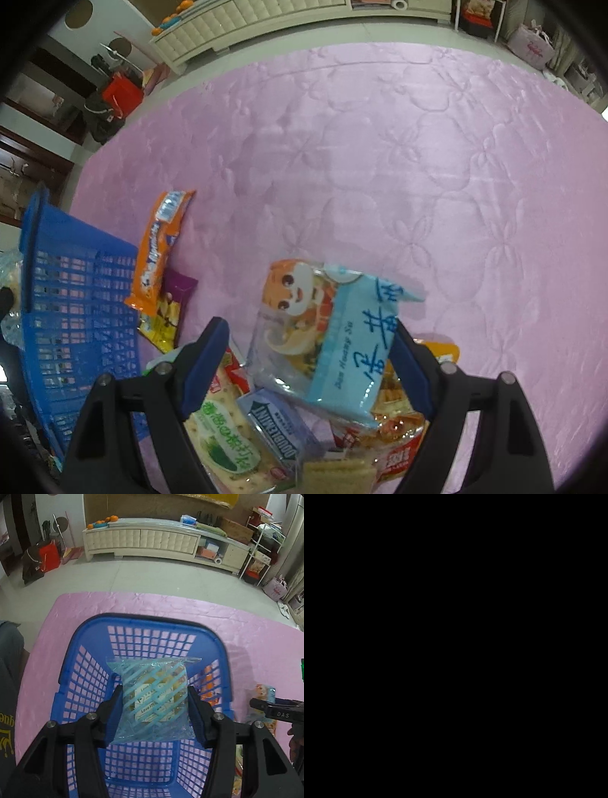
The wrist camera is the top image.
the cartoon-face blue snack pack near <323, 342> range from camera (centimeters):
10
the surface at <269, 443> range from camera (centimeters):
11
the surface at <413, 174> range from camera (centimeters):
14
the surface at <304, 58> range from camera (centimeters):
19
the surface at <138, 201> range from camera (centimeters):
21
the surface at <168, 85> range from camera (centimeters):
103
